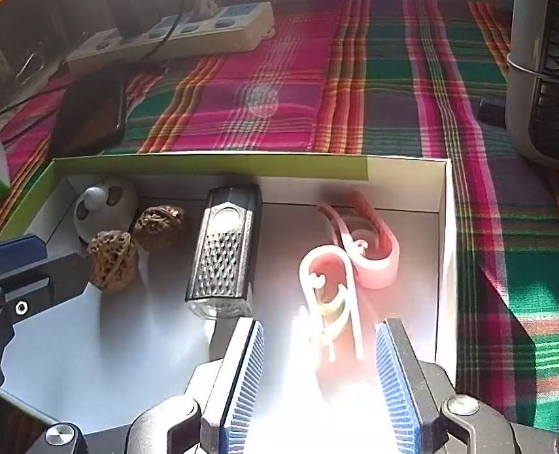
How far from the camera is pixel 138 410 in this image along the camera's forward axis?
154 millimetres

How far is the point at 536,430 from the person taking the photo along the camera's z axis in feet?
0.219

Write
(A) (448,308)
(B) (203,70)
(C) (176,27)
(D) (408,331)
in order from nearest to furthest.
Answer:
(A) (448,308) → (D) (408,331) → (B) (203,70) → (C) (176,27)

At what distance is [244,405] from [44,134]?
0.364 meters

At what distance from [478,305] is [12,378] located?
0.786ft

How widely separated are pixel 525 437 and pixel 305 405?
0.303 feet

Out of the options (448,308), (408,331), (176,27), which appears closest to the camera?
(448,308)

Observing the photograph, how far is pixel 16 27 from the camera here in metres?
0.431

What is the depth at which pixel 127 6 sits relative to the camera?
1.198ft

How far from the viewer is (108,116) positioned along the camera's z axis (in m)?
0.309

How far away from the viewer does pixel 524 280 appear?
15.7 cm

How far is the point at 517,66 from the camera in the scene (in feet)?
0.543

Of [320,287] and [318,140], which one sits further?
[318,140]

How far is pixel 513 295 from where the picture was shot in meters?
0.154

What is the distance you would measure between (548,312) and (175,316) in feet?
0.556

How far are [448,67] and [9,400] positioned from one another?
35.4 cm

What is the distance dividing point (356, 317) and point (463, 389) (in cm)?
5.2

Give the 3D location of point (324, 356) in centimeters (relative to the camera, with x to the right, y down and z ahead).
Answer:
(1.8, 5.2, 15.6)

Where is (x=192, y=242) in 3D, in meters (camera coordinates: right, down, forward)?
(-0.046, 0.008, 0.209)

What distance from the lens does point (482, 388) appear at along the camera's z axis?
0.434 ft

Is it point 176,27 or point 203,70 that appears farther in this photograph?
point 176,27

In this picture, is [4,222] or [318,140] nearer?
[318,140]

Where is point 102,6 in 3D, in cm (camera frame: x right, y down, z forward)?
(-27.4, -32.9, 50.0)
